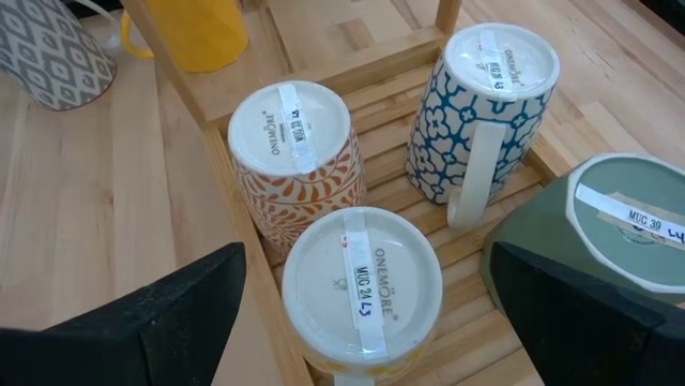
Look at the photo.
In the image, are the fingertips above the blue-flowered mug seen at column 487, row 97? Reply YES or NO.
NO.
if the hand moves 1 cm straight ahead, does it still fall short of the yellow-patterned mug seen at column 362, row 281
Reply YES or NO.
YES
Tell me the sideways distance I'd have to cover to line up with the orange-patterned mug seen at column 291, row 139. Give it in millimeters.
Roughly 36 mm left.
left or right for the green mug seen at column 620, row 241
I'd say right.
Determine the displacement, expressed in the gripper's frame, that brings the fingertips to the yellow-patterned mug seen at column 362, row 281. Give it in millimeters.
It's 2 mm left, 25 mm down and 21 mm forward in the gripper's frame.
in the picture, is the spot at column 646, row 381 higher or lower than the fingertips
In the picture, the spot at column 646, row 381 appears lower than the fingertips.
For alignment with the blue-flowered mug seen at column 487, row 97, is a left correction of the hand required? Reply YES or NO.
NO
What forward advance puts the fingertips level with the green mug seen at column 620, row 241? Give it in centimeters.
That'd be 4.0 cm.
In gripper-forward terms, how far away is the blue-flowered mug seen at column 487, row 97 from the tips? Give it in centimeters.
9.7 cm or so.
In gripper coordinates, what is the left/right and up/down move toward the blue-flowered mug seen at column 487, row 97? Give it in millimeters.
The alignment correction needed for the blue-flowered mug seen at column 487, row 97 in the end effector's frame is 69 mm right and 40 mm up.
